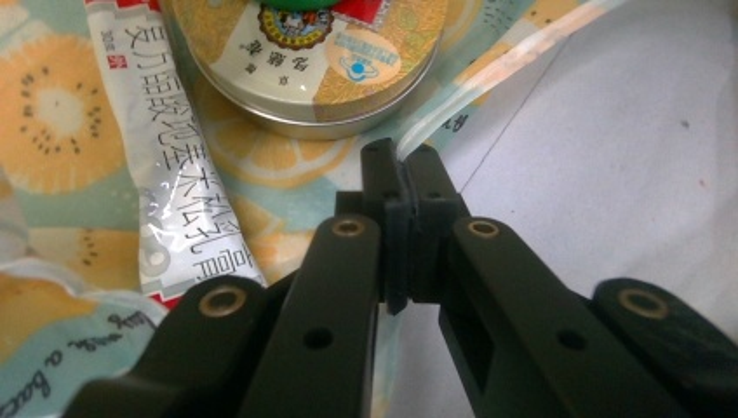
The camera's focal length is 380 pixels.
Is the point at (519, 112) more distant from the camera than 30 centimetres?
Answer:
No.
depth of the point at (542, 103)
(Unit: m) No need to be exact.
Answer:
Approximately 0.12 metres.
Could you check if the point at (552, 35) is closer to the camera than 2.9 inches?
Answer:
No.
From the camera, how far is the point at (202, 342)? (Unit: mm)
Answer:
Approximately 46 millimetres.
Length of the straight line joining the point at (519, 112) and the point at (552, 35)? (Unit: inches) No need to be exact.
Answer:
Approximately 1 inch.
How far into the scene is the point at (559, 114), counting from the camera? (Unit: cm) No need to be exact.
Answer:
Approximately 12 centimetres.
